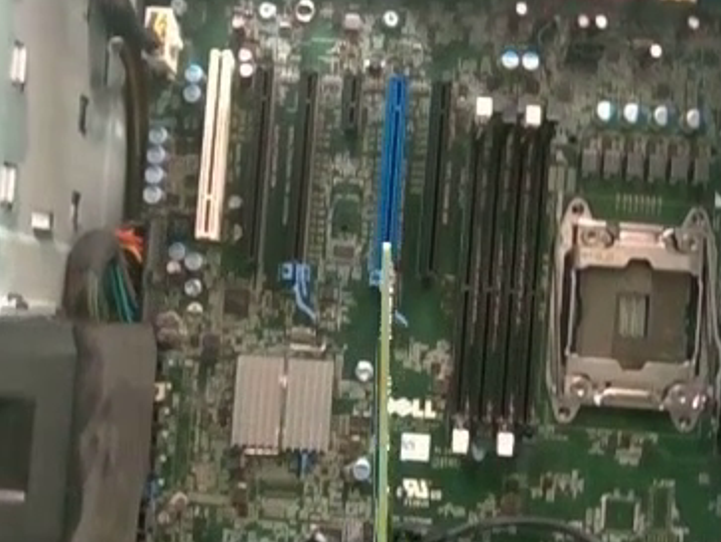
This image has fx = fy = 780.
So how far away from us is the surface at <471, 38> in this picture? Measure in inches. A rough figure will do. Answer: It's about 15 in away.
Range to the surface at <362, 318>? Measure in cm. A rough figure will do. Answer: I'd say 36 cm.
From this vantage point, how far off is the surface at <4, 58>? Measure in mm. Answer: Looks like 239 mm.
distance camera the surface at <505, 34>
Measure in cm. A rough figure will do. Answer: Estimated at 37 cm.
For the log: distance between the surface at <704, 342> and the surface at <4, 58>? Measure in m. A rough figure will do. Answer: Looks like 0.31 m.
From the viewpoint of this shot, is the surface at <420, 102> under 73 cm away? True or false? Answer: True
